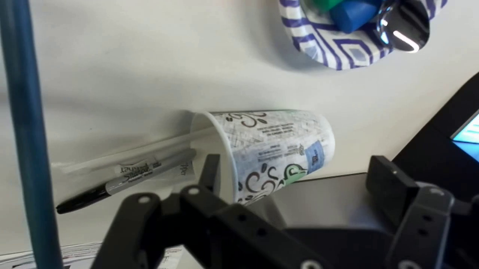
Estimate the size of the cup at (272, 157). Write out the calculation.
Physical span ≈ 13.2 cm
Edges: (194, 159), (332, 156)
Span in the image = √((332 - 194)² + (159 - 156)²) = 138 px
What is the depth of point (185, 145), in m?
0.261
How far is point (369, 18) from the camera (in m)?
0.209
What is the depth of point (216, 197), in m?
0.111
